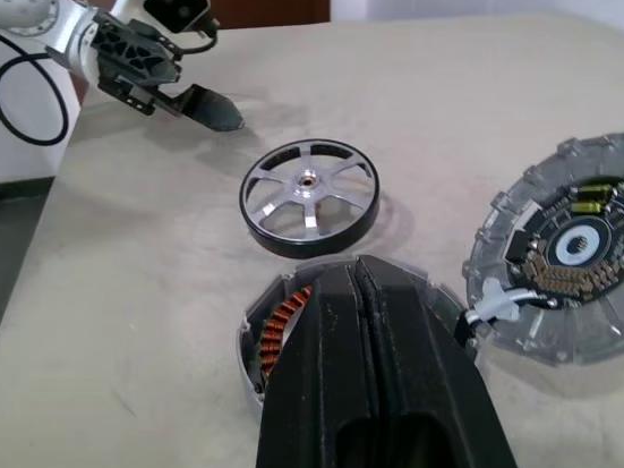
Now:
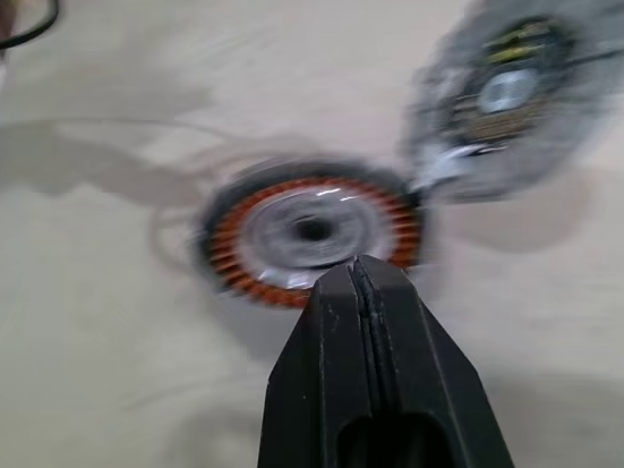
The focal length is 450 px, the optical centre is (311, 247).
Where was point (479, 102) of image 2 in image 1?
[552, 248]
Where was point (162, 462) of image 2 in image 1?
out of view
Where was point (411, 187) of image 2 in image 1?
[469, 317]
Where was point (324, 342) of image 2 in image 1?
on the gripper
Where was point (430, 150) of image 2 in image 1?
[494, 283]
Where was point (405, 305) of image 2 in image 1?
on the gripper
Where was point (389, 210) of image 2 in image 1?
hidden
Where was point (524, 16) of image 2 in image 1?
[615, 174]
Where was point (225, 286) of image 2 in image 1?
hidden
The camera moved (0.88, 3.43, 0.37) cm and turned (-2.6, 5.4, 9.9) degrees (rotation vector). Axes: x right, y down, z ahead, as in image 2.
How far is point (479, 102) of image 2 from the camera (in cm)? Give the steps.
Same point in image 1: (552, 248)
Lens distortion: small
Corrected for the turn = (552, 248) rotated by (2.6, -5.4, -9.9) degrees = (496, 192)
Shift in y = 192 - 102 = 90 px
Pixels from centre = 192 - 247 = -55 px
Depth = (focal length * move down - pixels from centre * move ahead) / shift = (450 * 3.43 - (-55) * 0.37) / 90 = (1543.5 - (-20.35)) / 90 = 1563.85 / 90 = 17.4 cm
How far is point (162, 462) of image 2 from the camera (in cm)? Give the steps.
Same point in image 1: out of view, so can't triangulate
Depth by eye ≈ 13.9 cm
